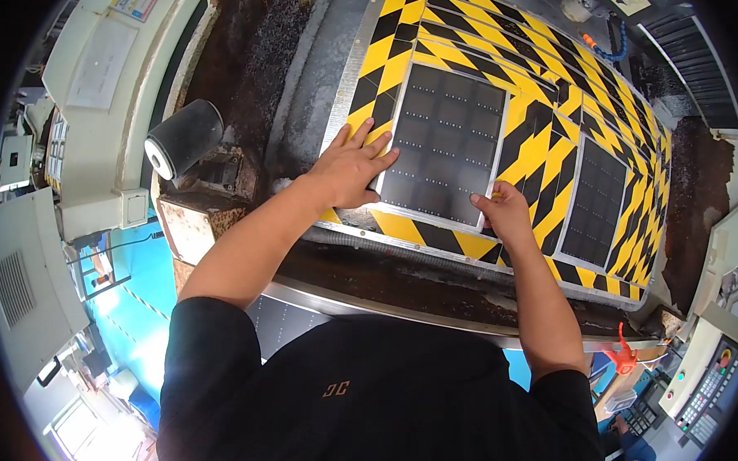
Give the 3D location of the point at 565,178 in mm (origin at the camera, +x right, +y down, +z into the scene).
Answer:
(394, -107, 391)

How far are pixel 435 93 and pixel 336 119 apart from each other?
0.593 feet

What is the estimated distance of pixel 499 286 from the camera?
0.616m

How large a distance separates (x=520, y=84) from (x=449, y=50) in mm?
154

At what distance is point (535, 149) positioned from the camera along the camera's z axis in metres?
0.388

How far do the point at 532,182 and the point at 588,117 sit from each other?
244 mm

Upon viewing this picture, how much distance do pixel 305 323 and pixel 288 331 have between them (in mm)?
47

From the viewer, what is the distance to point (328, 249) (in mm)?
611

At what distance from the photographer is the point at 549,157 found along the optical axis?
1.270ft

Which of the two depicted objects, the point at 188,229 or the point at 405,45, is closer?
the point at 188,229

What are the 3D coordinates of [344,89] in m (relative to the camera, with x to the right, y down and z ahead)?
(-0.045, -0.250, 0.399)

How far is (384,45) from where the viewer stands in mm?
377

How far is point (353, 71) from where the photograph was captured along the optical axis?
15.44 inches

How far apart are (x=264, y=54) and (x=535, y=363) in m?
0.777

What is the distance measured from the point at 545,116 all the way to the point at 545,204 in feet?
0.587

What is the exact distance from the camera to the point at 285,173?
63.9 centimetres

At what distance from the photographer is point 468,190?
40.7 centimetres

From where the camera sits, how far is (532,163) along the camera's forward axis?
393 mm

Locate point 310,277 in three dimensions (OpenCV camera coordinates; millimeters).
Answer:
(-108, 87, 456)

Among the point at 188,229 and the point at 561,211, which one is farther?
the point at 561,211
